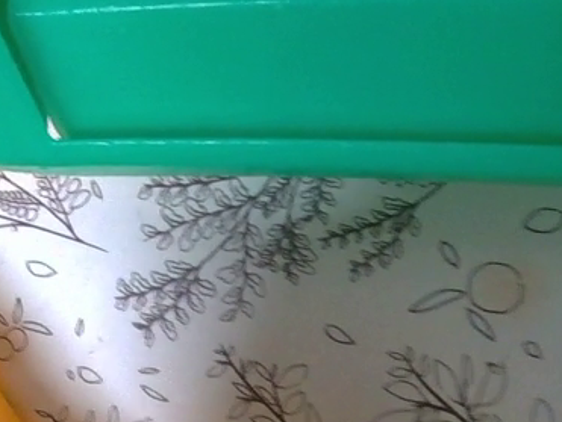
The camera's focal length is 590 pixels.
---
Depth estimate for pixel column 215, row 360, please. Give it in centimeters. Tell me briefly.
Maybe 11.0 centimeters.
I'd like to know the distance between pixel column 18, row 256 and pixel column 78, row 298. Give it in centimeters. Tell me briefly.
My estimate is 1.6 centimeters.
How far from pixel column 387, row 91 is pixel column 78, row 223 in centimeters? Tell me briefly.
Approximately 7.3 centimeters.
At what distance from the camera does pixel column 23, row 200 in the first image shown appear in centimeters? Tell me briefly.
Depth: 11.9 centimeters.
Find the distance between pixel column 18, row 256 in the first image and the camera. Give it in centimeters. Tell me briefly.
Somewhere near 11.9 centimeters.
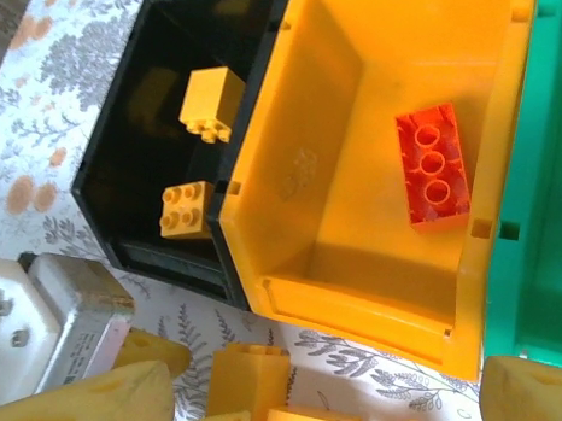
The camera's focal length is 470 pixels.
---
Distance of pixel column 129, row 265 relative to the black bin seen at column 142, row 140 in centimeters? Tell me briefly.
My estimate is 8.3 centimeters.
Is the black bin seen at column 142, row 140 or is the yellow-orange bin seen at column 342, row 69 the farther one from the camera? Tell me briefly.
Probably the black bin.
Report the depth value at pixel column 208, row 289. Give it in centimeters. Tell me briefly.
That's 27.6 centimeters.
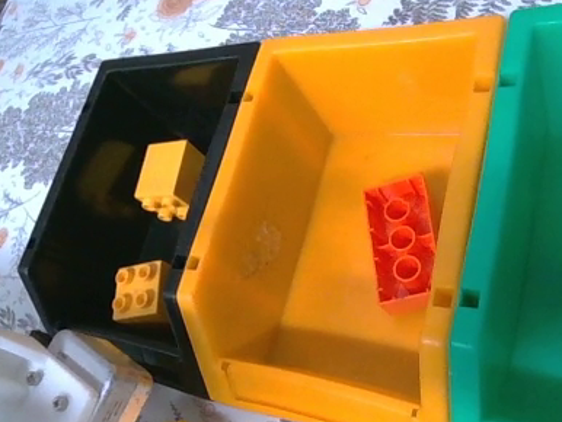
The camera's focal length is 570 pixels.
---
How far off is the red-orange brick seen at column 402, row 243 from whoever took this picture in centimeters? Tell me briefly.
28.0 centimeters.
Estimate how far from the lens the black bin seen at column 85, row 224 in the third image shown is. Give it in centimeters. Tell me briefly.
I'd say 34.5 centimeters.
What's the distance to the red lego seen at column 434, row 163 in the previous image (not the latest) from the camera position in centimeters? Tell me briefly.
24.0 centimeters.
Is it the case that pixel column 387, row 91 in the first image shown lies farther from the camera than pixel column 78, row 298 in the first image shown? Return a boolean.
false
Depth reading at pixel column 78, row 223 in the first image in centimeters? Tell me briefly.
Pixel column 78, row 223 in the first image sits about 11.6 centimeters away.
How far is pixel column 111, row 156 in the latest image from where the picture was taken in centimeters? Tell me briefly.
The depth is 36.1 centimeters.
